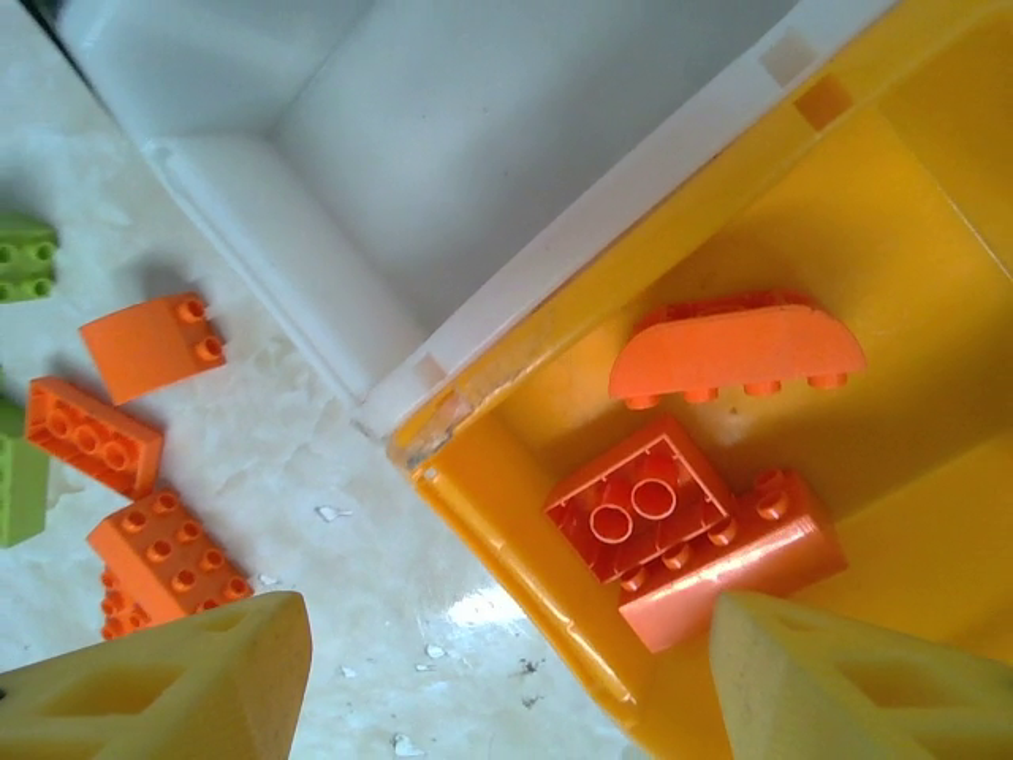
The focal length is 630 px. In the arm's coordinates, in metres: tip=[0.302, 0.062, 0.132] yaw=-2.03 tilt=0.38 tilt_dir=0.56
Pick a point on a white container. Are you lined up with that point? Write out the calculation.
White container: at (405, 167)
Going straight down, the gripper lands at: (627, 407)
Gap right in the picture ≈ -0.076 m
Gap up in the picture ≈ 0.076 m
Picture right, in the arm's axes = (cos(yaw), sin(yaw)) = (cos(-2.03), sin(-2.03)) = (-0.443, -0.896)
Picture up, in the arm's axes = (-sin(yaw), cos(yaw)) = (0.896, -0.443)
Move = gap right × picture right + gap up × picture up = -0.076 × (-0.443, -0.896) + 0.076 × (0.896, -0.443) = (0.102, 0.034) m
New position = tip + move = (0.302, 0.062) + (0.102, 0.034) = (0.404, 0.096) m
Length of the move = √(0.102² + 0.034²) = 0.108 m
Lined up (within 0.02 m)? 0.108 ≥ 0.02, so no
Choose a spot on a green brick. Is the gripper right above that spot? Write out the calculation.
Green brick: at (29, 241)
Going straight down, the gripper lands at: (627, 407)
Gap right in the picture ≈ -0.239 m
Gap up in the picture ≈ 0.051 m
Picture right, in the arm's axes = (cos(yaw), sin(yaw)) = (cos(-2.03), sin(-2.03)) = (-0.443, -0.896)
Picture up, in the arm's axes = (-sin(yaw), cos(yaw)) = (0.896, -0.443)
Move = gap right × picture right + gap up × picture up = -0.239 × (-0.443, -0.896) + 0.051 × (0.896, -0.443) = (0.152, 0.192) m
New position = tip + move = (0.302, 0.062) + (0.152, 0.192) = (0.454, 0.254) m
Length of the move = √(0.152² + 0.192²) = 0.245 m
Lined up (within 0.02 m)? 0.245 ≥ 0.02, so no
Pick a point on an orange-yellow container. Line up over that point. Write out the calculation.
Orange-yellow container: at (863, 198)
Going straight down, the gripper lands at: (627, 407)
Gap right in the picture ≈ 0.062 m
Gap up in the picture ≈ 0.065 m
Picture right, in the arm's axes = (cos(yaw), sin(yaw)) = (cos(-2.03), sin(-2.03)) = (-0.443, -0.896)
Picture up, in the arm's axes = (-sin(yaw), cos(yaw)) = (0.896, -0.443)
Move = gap right × picture right + gap up × picture up = 0.062 × (-0.443, -0.896) + 0.065 × (0.896, -0.443) = (0.031, -0.084) m
New position = tip + move = (0.302, 0.062) + (0.031, -0.084) = (0.333, -0.022) m
Length of the move = √(0.031² + (-0.084)²) = 0.090 m
Lined up already (within 0.02 m)? 0.090 ≥ 0.02, so no
